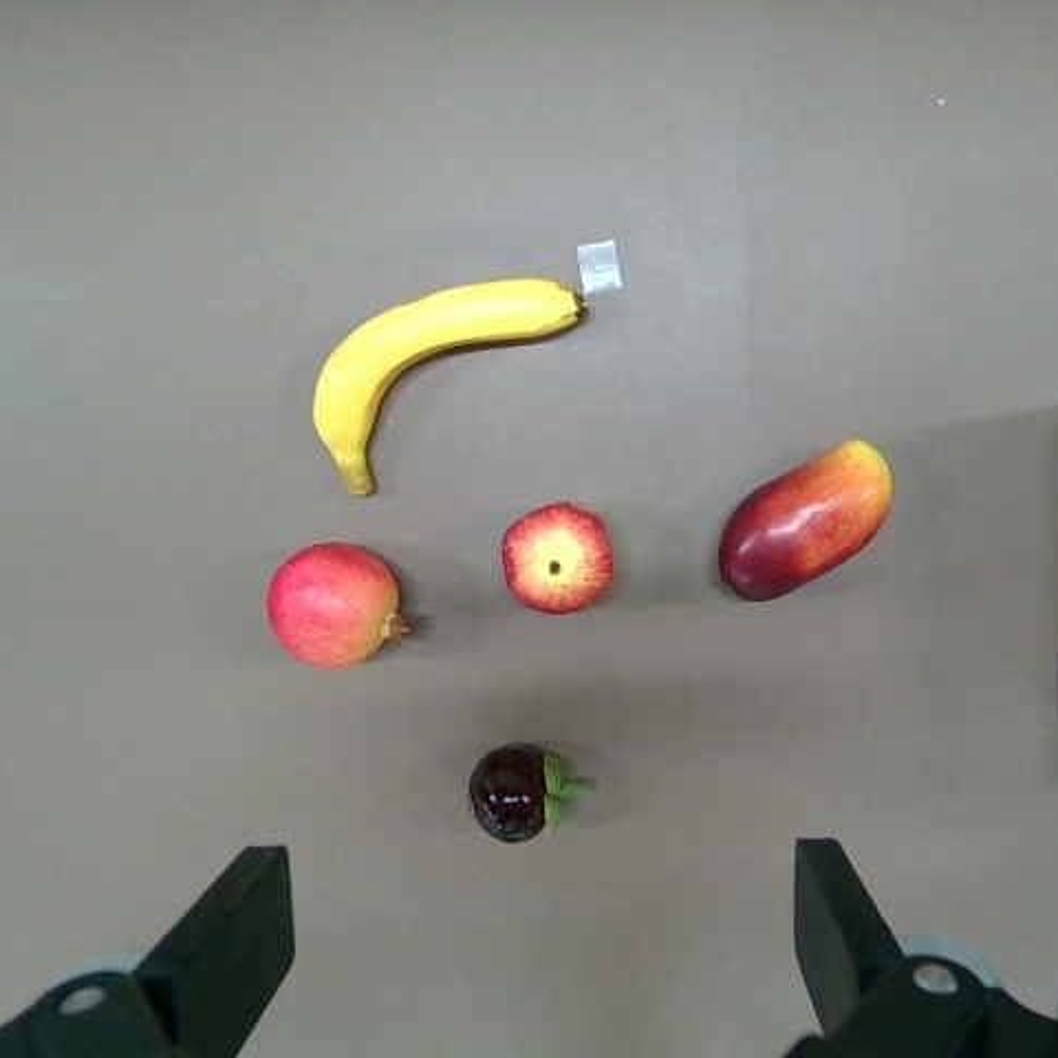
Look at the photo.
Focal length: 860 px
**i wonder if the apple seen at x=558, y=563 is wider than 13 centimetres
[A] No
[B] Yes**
A

